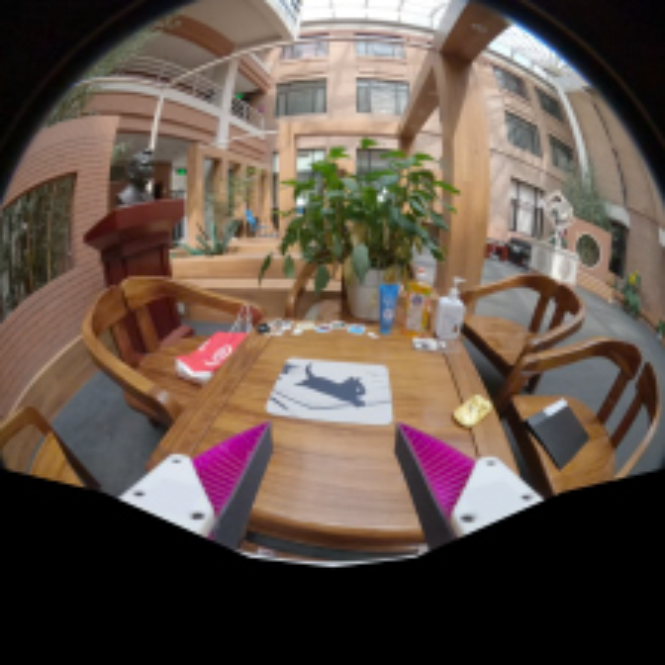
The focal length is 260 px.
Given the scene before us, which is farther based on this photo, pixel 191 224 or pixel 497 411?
pixel 191 224

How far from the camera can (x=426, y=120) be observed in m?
2.593

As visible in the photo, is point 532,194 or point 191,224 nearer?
point 191,224

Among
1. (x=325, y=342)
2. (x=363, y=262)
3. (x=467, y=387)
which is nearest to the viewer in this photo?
(x=467, y=387)

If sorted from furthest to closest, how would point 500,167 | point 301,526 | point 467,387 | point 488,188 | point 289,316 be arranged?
point 500,167
point 488,188
point 289,316
point 467,387
point 301,526

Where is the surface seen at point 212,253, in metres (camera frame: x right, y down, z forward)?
(-1.526, -0.986, 2.936)

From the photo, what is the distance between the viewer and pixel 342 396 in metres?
0.556

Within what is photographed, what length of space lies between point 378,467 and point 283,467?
15.9cm

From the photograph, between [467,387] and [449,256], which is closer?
[467,387]

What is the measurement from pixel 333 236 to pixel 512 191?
7.846 m

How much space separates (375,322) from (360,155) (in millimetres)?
6038

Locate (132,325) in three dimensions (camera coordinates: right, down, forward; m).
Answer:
(-1.205, -0.040, 1.208)

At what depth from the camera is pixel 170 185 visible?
5.019 m

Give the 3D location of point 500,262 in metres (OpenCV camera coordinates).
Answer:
(4.248, -1.753, 5.425)

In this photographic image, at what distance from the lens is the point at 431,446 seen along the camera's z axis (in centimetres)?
12.3

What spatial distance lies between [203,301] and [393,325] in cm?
82.2

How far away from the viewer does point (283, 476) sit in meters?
0.370

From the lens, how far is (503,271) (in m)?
4.541

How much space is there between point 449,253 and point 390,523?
176.8cm

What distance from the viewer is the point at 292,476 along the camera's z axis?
37.1 cm

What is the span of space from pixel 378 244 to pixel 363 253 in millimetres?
251

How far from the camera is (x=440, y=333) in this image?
787 millimetres

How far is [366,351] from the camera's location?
0.726 m
